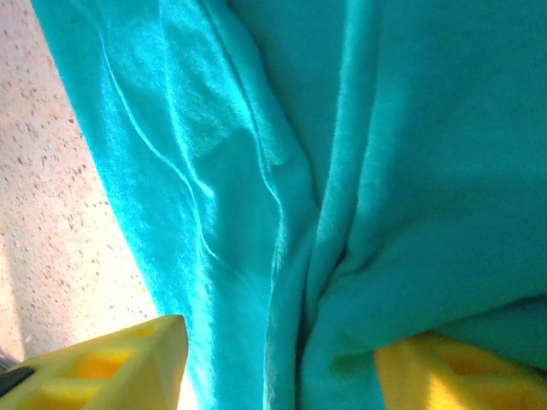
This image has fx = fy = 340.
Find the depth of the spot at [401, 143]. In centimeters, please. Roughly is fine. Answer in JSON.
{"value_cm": 7}
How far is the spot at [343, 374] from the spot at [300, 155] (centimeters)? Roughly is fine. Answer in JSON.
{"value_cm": 6}
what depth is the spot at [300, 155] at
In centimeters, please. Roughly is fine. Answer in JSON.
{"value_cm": 9}
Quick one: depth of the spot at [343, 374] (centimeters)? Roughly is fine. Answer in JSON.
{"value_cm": 9}
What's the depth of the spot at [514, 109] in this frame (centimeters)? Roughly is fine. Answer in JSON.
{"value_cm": 6}
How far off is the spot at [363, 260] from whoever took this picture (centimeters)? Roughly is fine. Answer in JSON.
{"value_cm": 8}
